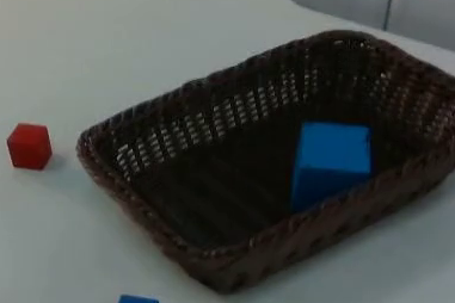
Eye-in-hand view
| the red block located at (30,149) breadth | 37 mm |
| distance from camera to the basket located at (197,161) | 627 mm |
